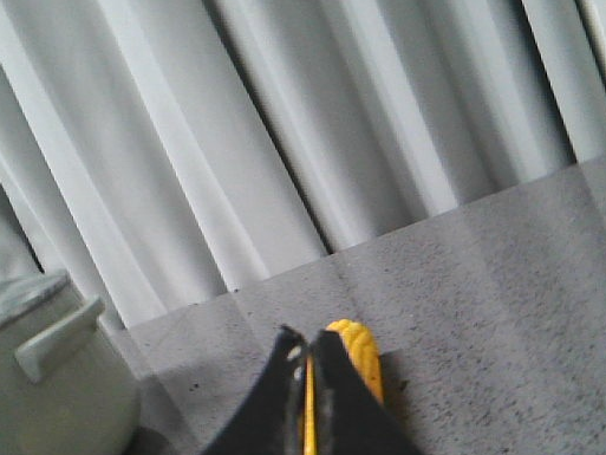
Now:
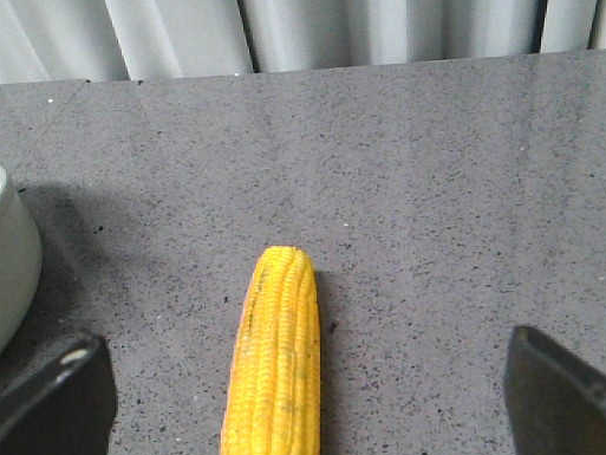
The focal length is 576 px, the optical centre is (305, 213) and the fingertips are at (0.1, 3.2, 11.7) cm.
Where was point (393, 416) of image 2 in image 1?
[469, 431]
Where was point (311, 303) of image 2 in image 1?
[368, 352]
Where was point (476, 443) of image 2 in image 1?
[561, 426]
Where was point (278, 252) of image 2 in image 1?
[335, 325]
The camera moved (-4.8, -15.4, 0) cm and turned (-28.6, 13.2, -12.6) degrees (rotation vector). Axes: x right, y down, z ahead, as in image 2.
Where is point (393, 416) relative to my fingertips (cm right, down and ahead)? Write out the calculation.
Same point in image 1: (469, 431)
Lens distortion: small
With the camera's turn undone = (469, 431) rotated by (28.6, -13.2, 12.6) degrees = (309, 146)
Parallax in y = 146 - 416 = -270 px
Pixels from centre = 146 - 213 = -67 px
Depth = (focal length × move down - pixels from centre × move ahead) / parallax = (576 × (-15.4) - (-67) × 0) / (-270) = (-8870.4 - 0) / (-270) = -8870.4 / (-270) = 32.9 cm
Right of the camera = (x - centre x) × depth / focal length = (393 - 305) × 32.9 / 576 = 5.0 cm
Down from the camera = (y - centre y) × depth / focal length = (416 - 213) × 32.9 / 576 = 11.6 cm
From the fingertips = (right, down, depth) - fingertips = (5.0, 11.6, 32.9) - (0.1, 3.2, 11.7) = (4.9, 8.4, 21.2) cm
Between the fingers? no
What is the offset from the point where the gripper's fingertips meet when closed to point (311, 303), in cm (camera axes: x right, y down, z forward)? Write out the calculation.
Same point in image 1: (368, 352)
Lens distortion: small
With the camera's turn undone = (368, 352) rotated by (28.6, -13.2, 12.6) degrees = (233, 55)
Parallax in y = 55 - 303 = -248 px
Pixels from centre = 55 - 213 = -158 px
Depth = (focal length × move down - pixels from centre × move ahead) / parallax = (576 × (-15.4) - (-158) × 0) / (-248) = (-8870.4 - 0) / (-248) = -8870.4 / (-248) = 35.8 cm
Right of the camera = (x - centre x) × depth / focal length = (311 - 305) × 35.8 / 576 = 0.4 cm
Down from the camera = (y - centre y) × depth / focal length = (303 - 213) × 35.8 / 576 = 5.6 cm
From the fingertips = (right, down, depth) - fingertips = (0.4, 5.6, 35.8) - (0.1, 3.2, 11.7) = (0.3, 2.4, 24.1) cm
Between the fingers? no
